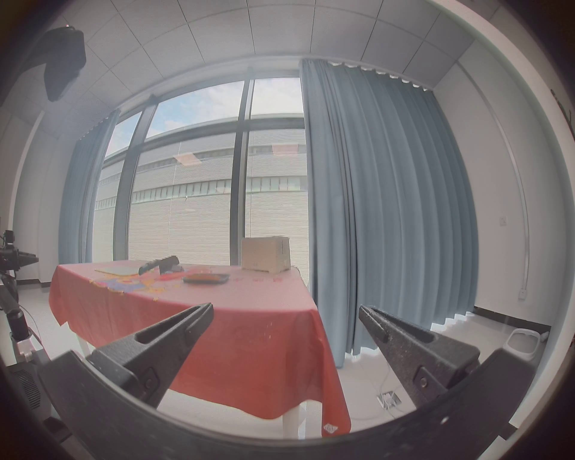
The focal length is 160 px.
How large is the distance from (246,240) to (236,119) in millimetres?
1235

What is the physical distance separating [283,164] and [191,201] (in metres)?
0.83

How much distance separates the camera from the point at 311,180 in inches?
41.53

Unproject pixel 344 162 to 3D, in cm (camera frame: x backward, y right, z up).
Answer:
(-108.3, 42.9, 51.2)

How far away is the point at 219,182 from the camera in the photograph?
120.1 cm

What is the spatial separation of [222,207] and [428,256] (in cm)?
180.3

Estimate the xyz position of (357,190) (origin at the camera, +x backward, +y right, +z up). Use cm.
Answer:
(-105.0, 49.8, 28.8)

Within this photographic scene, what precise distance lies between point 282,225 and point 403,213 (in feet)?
3.22

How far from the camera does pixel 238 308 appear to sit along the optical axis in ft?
0.92

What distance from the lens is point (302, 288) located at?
432 millimetres

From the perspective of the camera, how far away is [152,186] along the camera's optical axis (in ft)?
3.94

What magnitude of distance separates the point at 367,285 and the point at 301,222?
0.68 metres

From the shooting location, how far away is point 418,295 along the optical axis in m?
1.02

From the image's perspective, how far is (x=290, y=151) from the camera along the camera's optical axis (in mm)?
1216

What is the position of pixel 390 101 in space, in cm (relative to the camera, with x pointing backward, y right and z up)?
(-114.6, 107.4, 134.3)

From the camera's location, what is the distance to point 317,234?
1.01 metres

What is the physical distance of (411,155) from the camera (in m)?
1.12

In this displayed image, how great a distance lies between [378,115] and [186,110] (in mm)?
2052
